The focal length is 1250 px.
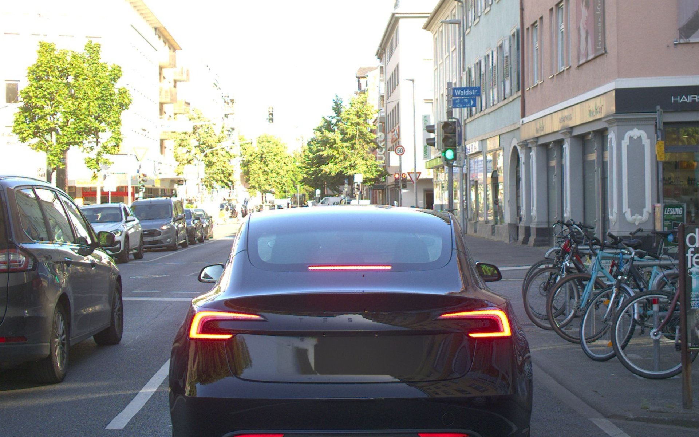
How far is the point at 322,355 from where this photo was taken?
5.75 meters

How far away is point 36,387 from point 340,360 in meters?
4.87

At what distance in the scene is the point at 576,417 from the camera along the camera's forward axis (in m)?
8.63

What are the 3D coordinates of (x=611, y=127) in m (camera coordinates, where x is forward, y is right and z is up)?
(29.15, 6.16, 2.02)

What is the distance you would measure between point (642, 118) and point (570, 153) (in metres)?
8.02

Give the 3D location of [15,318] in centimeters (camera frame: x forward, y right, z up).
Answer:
(916, -243, -77)

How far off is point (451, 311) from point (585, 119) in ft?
86.1

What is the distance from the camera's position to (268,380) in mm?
5593

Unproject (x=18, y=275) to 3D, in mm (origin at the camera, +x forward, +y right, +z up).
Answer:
(9290, -2446, -456)

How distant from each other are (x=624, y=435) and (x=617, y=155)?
66.9 feet

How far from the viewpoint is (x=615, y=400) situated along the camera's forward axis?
30.4 ft

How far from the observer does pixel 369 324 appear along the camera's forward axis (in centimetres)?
550

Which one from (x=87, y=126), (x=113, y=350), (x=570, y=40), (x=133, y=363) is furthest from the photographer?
(x=87, y=126)

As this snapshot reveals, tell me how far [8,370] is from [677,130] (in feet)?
67.7

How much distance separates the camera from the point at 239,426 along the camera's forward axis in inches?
224

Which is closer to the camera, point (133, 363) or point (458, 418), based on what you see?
point (458, 418)

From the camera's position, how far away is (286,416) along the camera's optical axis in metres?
5.70

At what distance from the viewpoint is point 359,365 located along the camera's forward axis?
5697 millimetres

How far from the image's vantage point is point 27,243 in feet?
31.0

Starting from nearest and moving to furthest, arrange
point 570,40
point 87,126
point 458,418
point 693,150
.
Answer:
point 458,418 → point 693,150 → point 570,40 → point 87,126

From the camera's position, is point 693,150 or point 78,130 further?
point 78,130

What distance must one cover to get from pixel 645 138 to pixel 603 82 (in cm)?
319
